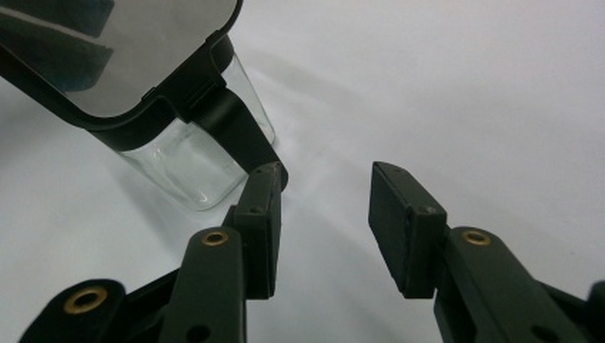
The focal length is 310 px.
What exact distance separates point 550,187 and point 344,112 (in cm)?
11.3

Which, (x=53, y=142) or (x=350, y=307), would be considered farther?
(x=53, y=142)

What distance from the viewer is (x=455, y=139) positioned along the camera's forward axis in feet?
0.55

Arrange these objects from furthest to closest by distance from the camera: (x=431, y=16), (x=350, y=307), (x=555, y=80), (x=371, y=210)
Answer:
(x=431, y=16), (x=555, y=80), (x=350, y=307), (x=371, y=210)

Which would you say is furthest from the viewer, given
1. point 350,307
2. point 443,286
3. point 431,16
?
point 431,16

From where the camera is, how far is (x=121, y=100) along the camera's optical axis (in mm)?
90

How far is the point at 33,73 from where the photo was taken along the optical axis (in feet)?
0.23

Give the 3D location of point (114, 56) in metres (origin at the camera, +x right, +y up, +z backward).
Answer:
(-0.050, 0.030, -0.082)

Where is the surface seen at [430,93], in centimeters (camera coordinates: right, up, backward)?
(7.8, 4.7, -18.8)

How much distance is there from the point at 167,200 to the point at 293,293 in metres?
0.10

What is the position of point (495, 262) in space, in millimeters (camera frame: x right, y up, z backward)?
(38, -18, -61)

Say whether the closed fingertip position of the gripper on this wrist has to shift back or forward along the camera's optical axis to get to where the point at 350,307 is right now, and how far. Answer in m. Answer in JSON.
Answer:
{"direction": "forward", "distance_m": 0.025}

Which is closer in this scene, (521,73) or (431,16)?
(521,73)

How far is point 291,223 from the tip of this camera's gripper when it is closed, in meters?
0.06

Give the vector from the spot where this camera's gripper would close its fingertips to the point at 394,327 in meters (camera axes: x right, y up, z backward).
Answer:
(0.030, -0.059, -0.017)

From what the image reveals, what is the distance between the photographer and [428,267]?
0.07m

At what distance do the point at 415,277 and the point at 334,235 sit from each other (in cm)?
8.1

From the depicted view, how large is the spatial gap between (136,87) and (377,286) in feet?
0.40

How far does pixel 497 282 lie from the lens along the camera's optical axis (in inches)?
2.18

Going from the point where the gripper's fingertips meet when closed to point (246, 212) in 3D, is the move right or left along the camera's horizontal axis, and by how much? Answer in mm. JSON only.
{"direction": "left", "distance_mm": 22}

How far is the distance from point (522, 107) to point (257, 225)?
0.550 ft

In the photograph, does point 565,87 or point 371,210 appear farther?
point 565,87

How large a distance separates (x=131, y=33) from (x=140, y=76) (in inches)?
0.48

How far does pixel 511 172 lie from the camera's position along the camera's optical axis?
0.15m

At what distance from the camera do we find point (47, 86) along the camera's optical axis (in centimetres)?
7.3

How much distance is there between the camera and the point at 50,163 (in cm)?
24.4

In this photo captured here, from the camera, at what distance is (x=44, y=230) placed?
0.682 feet
